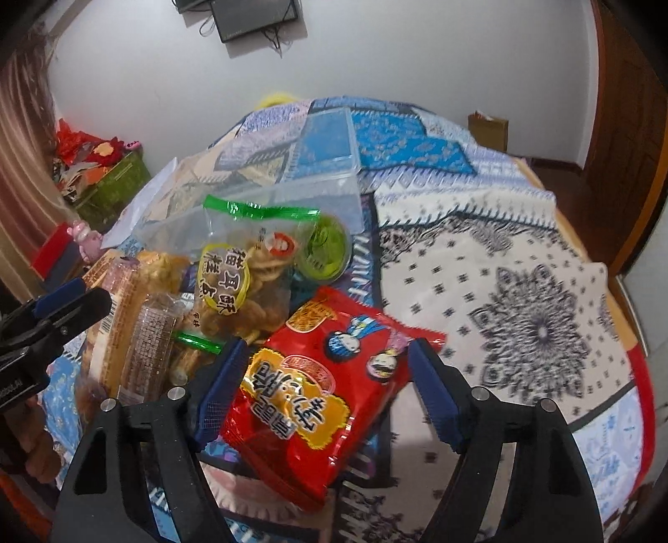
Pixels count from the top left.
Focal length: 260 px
1. If you measured straight from the point at 205,283 to the red bag located at 322,401 with a ruler, what would you get in cm? Digits only.
9.1
2. If you measured straight from the point at 431,199 to the point at 202,428 with a ruler, what would you get in cm? Digits only.
24.7
3. If you measured straight from the point at 360,272 to the point at 357,76 with a ruler, what would you get in cm? Digits only.
128.1
